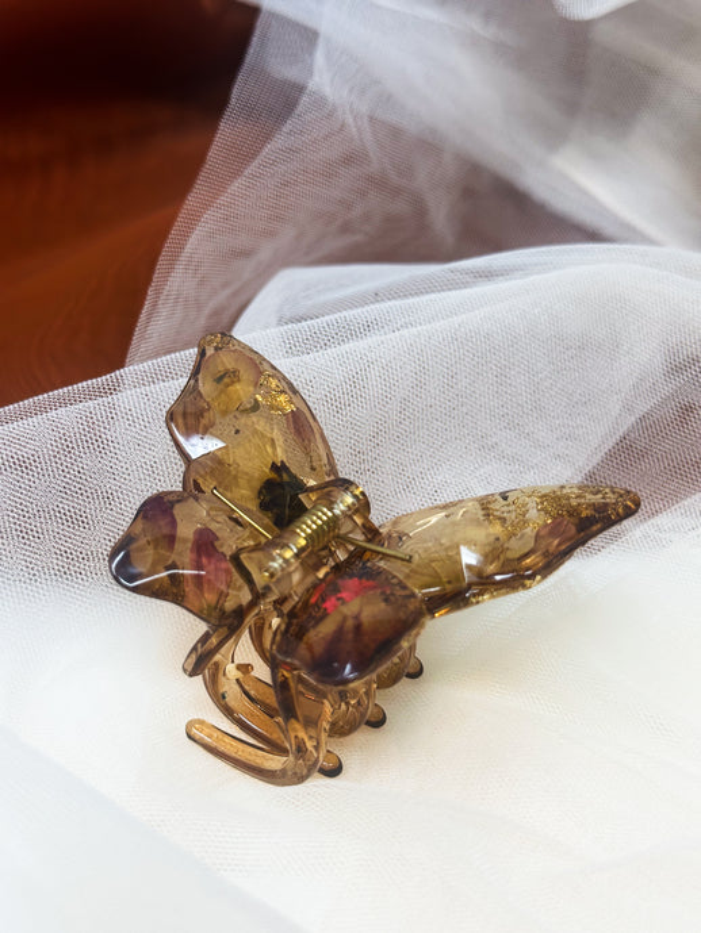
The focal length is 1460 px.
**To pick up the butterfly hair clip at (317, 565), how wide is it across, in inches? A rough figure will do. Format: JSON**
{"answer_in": 3}

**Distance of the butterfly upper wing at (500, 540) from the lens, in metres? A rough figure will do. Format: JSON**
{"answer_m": 0.22}

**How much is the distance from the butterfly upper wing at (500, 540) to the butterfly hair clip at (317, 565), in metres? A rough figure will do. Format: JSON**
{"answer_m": 0.03}

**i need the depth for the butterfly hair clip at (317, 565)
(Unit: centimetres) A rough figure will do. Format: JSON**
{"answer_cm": 22}

